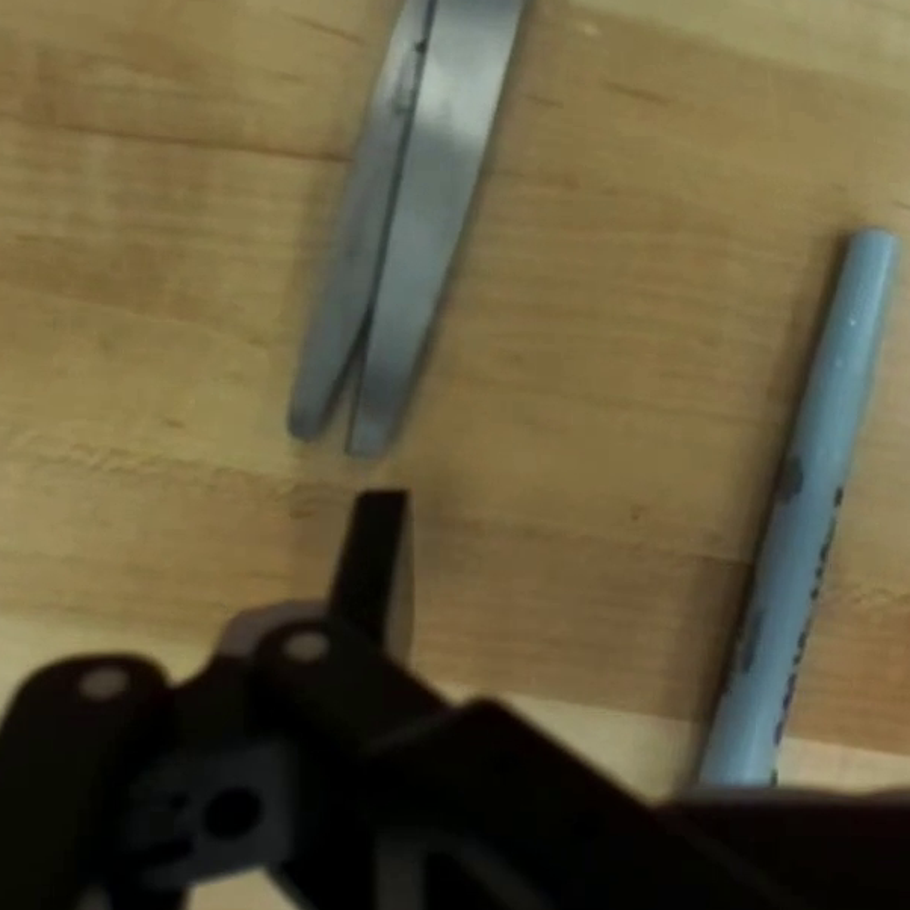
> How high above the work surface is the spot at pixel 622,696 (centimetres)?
About 0.0 centimetres
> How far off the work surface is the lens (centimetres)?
About 16.9 centimetres
